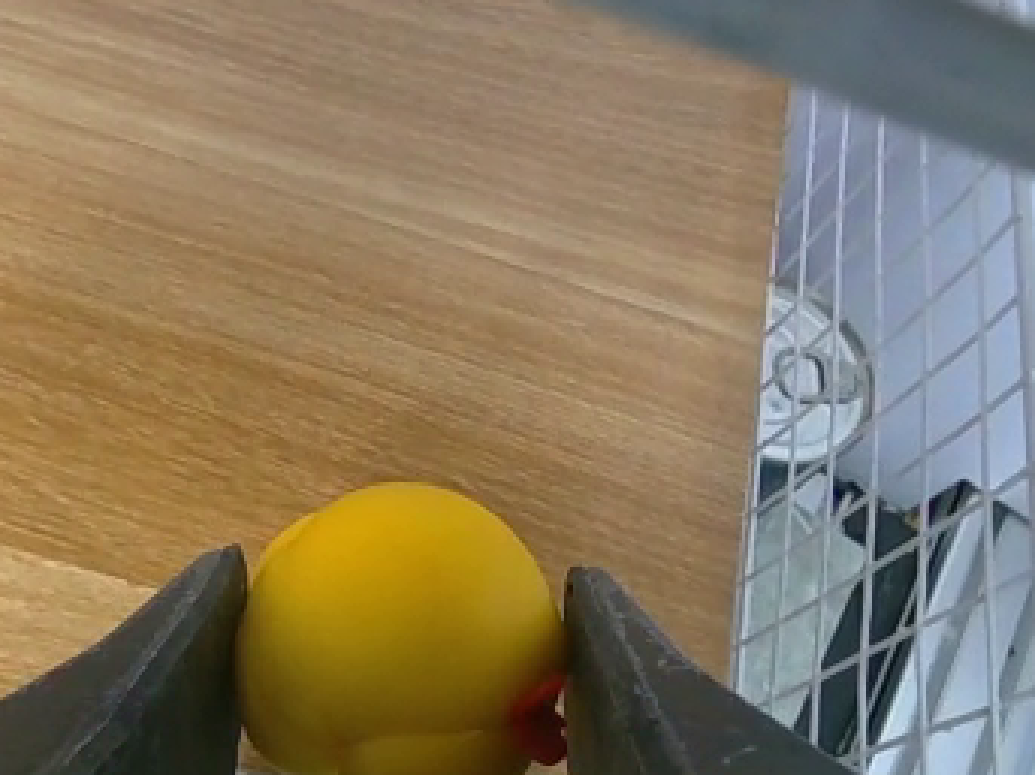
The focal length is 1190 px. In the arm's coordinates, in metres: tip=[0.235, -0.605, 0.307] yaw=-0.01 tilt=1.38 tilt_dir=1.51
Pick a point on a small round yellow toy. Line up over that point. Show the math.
Small round yellow toy: at (399, 643)
Spot straight below the gripper: (413, 588)
Gap right in the picture ≈ -0.004 m
Gap up in the picture ≈ -0.012 m
Picture right, in the arm's axes = (cos(yaw), sin(yaw)) = (cos(-0.01), sin(-0.01)) = (1.000, -0.010)
Picture up, in the arm's axes = (-sin(yaw), cos(yaw)) = (0.010, 1.000)
Move = gap right × picture right + gap up × picture up = -0.004 × (1.000, -0.010) + (-0.012) × (0.010, 1.000) = (-0.004, -0.012) m
New position = tip + move = (0.235, -0.605) + (-0.004, -0.012) = (0.231, -0.617) m
Distance to move = √((-0.004)² + (-0.012)²) = 0.013 m
Lined up to begin with (within 0.02 m)? 0.013 < 0.02, so yes
